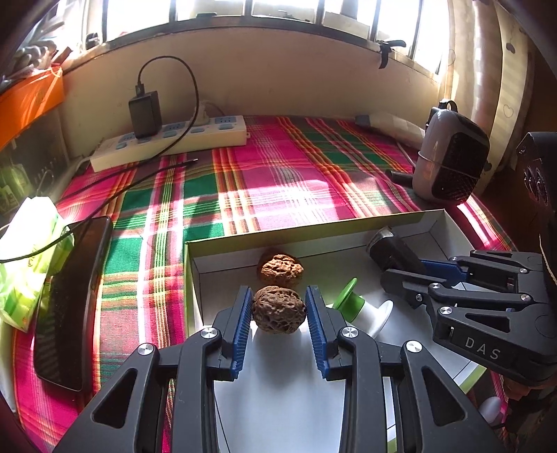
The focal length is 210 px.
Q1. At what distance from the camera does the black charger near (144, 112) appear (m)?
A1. 0.222 m

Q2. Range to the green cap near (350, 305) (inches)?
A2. 4.5 in

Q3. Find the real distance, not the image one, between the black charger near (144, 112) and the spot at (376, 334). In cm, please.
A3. 35.6 cm

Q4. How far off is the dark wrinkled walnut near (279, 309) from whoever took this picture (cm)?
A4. 10.5 cm

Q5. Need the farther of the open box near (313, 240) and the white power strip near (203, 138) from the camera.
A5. The white power strip

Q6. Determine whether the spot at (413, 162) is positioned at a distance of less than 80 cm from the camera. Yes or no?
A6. Yes

